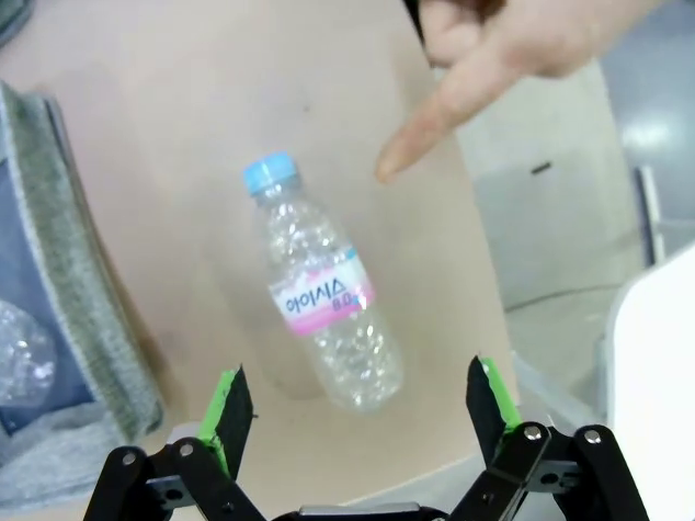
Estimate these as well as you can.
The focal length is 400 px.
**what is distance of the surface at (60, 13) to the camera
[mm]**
Around 224 millimetres

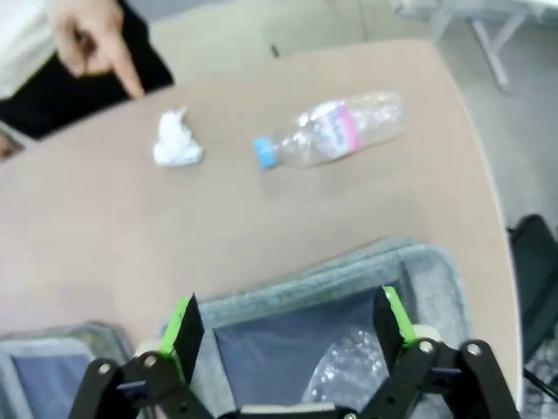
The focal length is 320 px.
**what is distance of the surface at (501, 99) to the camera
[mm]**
Around 1245 millimetres

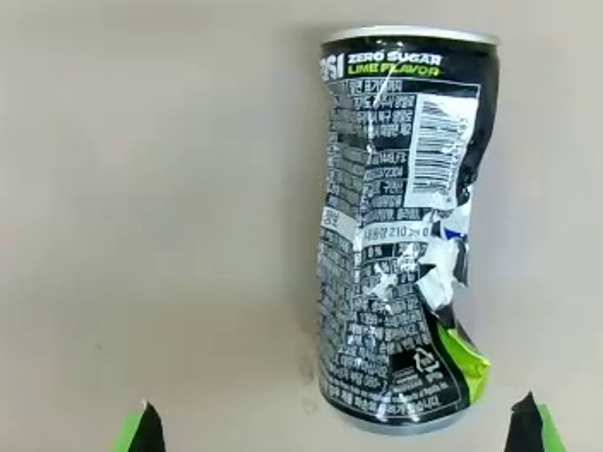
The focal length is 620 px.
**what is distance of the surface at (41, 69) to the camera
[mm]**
Around 183 millimetres

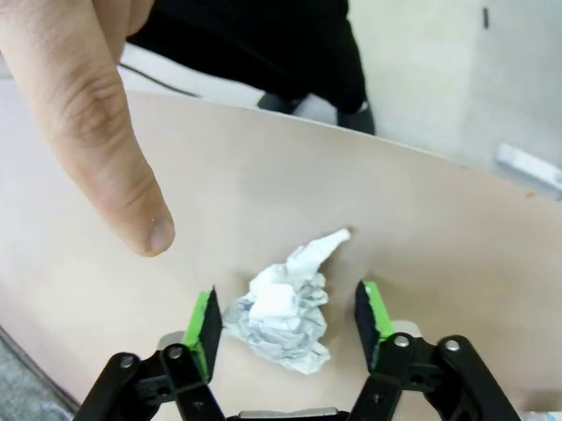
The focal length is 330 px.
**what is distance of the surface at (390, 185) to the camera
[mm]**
Around 145 millimetres

